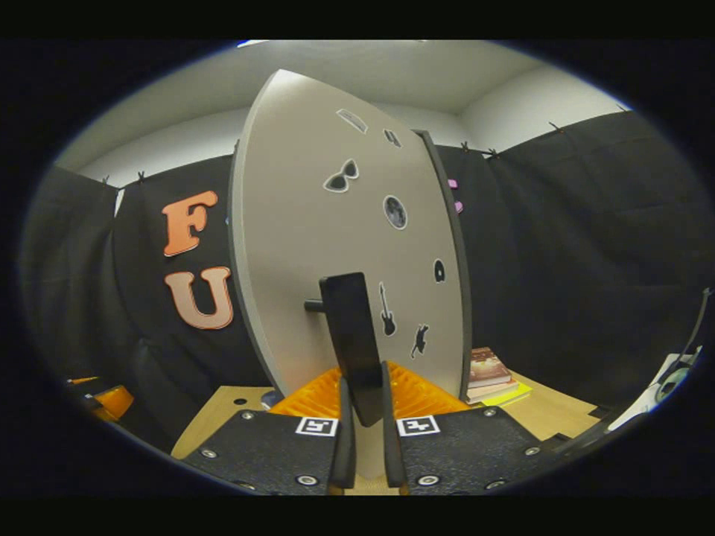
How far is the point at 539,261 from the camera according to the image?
0.848 meters

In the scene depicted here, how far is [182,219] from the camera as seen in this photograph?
799 millimetres

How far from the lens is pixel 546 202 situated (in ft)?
2.549

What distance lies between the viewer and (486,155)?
1020 millimetres

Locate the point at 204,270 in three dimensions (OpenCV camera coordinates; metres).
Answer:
(-0.618, 0.008, 0.817)

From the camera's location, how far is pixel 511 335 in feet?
3.059

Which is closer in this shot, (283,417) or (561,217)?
(283,417)

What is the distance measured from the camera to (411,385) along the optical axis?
0.101 meters

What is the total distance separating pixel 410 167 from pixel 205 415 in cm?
94.4

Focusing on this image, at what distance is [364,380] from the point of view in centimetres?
11.2

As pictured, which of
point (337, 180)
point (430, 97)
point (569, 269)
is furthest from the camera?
point (430, 97)

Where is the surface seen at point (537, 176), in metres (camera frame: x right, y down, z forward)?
(0.820, -0.491, 0.784)

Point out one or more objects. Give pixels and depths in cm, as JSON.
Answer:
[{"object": "door handle", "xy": [351, 342], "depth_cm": 11.1}]

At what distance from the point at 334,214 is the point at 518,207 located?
3.678 ft

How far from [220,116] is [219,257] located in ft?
4.076

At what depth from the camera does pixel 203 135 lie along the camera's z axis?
107.7cm

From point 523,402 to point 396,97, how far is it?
6.961ft

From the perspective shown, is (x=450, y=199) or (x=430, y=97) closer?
(x=450, y=199)
